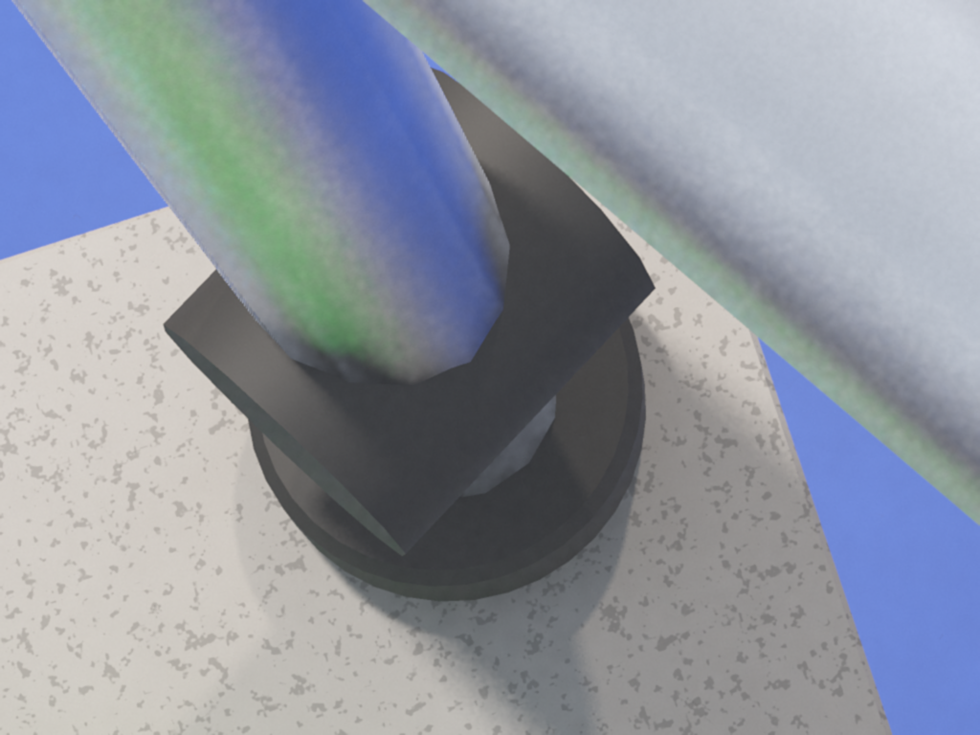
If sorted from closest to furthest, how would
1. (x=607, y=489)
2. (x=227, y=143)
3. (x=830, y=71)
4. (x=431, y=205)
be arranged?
(x=830, y=71)
(x=227, y=143)
(x=431, y=205)
(x=607, y=489)

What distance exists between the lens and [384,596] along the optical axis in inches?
38.22

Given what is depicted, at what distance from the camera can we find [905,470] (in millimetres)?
1809

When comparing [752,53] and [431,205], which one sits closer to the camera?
[752,53]

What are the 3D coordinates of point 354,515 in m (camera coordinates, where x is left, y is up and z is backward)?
(0.037, -0.040, -0.881)

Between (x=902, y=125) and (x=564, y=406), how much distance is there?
559mm

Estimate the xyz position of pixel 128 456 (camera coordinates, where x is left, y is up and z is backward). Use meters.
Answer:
(0.110, -0.027, -0.988)

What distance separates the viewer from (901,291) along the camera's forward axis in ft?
1.29

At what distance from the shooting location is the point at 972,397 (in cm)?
39.8

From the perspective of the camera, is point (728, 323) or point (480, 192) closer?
point (480, 192)

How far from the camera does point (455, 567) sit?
36.83 inches

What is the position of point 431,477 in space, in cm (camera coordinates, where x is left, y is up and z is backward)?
(1.5, -2.8, -83.0)

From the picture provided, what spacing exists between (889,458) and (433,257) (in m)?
1.07

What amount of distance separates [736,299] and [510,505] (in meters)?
0.53

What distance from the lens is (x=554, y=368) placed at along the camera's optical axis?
2.765 feet

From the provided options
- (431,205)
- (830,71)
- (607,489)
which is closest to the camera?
(830,71)

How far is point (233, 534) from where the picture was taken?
0.98 m

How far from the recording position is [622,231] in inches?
39.02

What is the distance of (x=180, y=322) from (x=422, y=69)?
136 mm

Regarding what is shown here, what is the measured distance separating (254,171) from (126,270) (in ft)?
1.04

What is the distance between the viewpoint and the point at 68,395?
3.261 ft

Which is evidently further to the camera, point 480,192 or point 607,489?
point 607,489

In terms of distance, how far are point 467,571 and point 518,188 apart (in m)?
0.15
